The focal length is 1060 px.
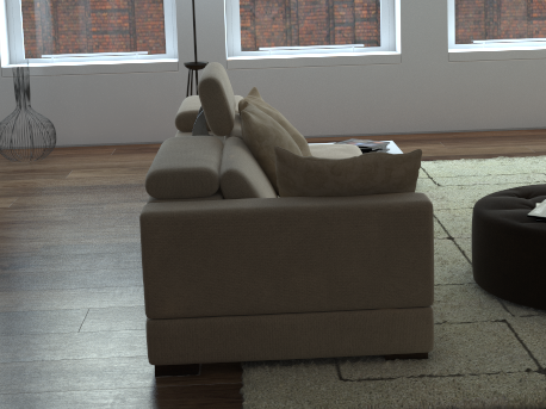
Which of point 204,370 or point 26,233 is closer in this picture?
point 204,370

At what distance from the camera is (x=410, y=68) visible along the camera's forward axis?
28.6 ft

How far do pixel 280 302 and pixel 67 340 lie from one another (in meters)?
0.97

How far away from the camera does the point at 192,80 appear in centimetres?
789

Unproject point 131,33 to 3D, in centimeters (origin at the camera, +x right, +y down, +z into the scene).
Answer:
(-120, -145, 893)

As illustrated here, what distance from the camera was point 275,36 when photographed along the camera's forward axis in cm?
896

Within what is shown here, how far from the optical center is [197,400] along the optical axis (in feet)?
11.5

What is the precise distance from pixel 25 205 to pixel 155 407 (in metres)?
3.37

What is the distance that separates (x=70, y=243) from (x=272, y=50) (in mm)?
3861

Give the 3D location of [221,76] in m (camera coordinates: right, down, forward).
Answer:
(-0.23, -0.57, 4.69)

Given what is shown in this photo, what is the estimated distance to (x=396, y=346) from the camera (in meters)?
3.69

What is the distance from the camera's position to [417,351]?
3.71m

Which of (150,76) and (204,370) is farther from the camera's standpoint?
(150,76)

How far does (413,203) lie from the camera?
3601 millimetres

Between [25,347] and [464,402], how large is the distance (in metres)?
1.70

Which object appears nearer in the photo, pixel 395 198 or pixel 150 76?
pixel 395 198

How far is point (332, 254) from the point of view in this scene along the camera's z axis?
3621 millimetres

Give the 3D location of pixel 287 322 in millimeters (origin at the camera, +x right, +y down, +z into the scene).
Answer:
(52, 404, 3666)

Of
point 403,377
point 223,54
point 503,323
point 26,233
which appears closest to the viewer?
point 403,377

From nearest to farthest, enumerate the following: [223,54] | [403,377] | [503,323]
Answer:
[403,377], [503,323], [223,54]

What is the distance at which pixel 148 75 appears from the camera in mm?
8673

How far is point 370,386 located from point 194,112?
2220 mm

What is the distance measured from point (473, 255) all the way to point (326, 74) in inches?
174
